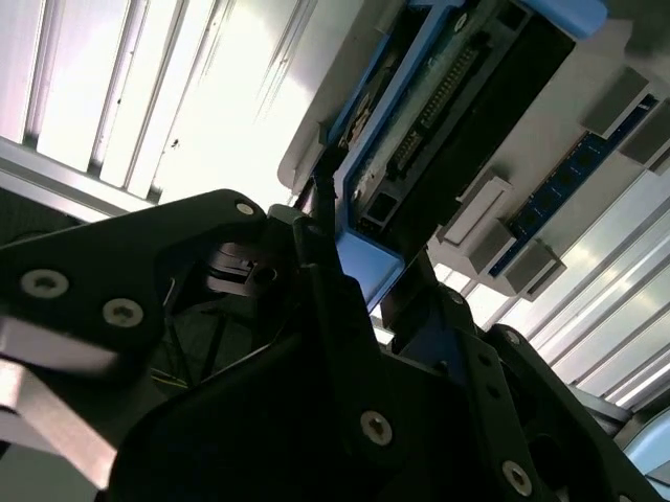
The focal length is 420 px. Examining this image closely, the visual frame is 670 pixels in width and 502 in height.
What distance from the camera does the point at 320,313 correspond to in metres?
0.08

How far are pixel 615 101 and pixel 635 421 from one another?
12.71 inches

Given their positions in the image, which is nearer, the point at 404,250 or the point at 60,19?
the point at 404,250

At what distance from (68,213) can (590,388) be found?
1.534 feet

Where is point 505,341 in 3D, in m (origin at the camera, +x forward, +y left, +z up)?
(0.113, -0.047, -0.025)

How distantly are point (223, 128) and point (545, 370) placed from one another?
223 mm

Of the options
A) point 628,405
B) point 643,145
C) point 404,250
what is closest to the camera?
point 404,250

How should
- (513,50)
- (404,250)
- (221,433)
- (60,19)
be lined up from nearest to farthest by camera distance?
(221,433)
(513,50)
(404,250)
(60,19)

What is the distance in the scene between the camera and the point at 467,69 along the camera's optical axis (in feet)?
0.32

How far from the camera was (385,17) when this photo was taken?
0.22m

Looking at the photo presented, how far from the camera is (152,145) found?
10.40 inches

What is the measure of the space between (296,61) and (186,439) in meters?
0.23

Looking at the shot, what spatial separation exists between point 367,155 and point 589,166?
7.03 inches

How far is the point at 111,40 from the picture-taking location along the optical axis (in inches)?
9.12

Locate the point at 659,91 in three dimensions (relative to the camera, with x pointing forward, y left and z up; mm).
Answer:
(220, -175, 85)

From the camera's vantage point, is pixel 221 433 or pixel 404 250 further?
pixel 404 250

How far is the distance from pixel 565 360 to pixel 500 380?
33.8cm

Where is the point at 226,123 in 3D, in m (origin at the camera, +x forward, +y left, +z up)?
(0.258, 0.066, 0.078)

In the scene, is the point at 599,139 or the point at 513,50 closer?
the point at 513,50

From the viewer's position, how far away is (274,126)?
0.26 meters

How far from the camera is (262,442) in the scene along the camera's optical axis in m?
0.06

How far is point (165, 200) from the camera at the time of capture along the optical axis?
0.933ft

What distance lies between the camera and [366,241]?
0.12 m
